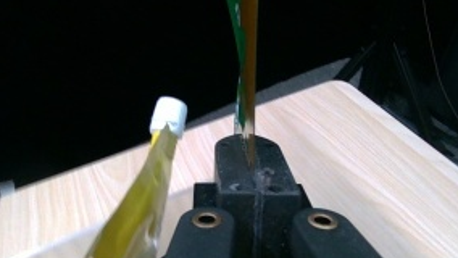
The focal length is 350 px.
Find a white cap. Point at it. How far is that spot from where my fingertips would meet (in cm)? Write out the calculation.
Where the fingertips would meet: pixel (237, 157), depth: about 11.2 cm
White cap: pixel (170, 112), depth: about 21.2 cm
Ahead = object depth - fingertip depth = 21.2 - 11.2 = 10.0 cm
Right of the fingertips: about -3.2 cm
Down from the fingertips: about -2.2 cm
Total distance = sqrt(ahead^2 + right^2 + down^2) = sqrt(10.0^2 + (-3.2)^2 + (-2.2)^2) = 10.7 cm
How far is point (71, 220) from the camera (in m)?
0.395
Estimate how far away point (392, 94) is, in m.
1.411
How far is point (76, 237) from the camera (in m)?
0.274
